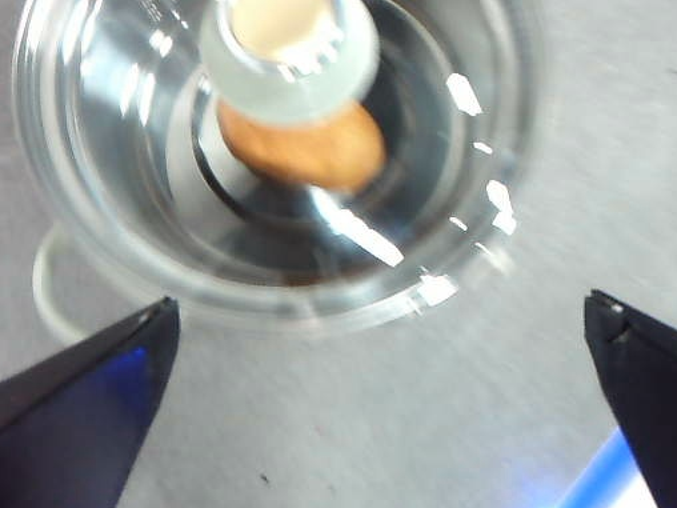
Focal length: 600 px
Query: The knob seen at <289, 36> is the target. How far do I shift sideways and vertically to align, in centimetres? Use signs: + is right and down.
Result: (-3.5, -4.7)
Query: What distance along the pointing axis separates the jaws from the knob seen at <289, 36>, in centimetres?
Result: 11.6
